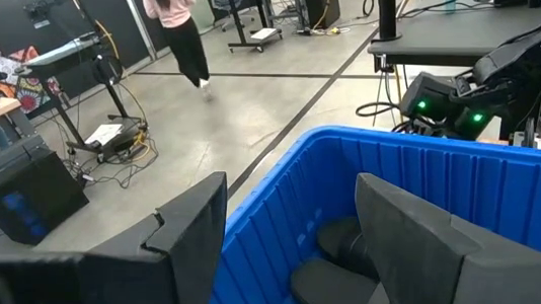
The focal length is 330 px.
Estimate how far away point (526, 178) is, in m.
0.40
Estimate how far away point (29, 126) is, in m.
2.46
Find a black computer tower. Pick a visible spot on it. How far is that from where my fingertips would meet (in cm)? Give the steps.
Where the fingertips would meet: pixel (292, 186), depth: about 11.0 cm
Black computer tower: pixel (30, 196), depth: about 218.1 cm
Forward = object depth - fingertip depth = 218.1 - 11.0 = 207.1 cm
Right of the fingertips: about -156.4 cm
Down from the fingertips: about 43.4 cm
Straight-line distance = sqrt(forward^2 + right^2 + down^2) = sqrt(207.1^2 + (-156.4)^2 + 43.4^2) = 263.1 cm
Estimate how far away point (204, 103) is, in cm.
343.7
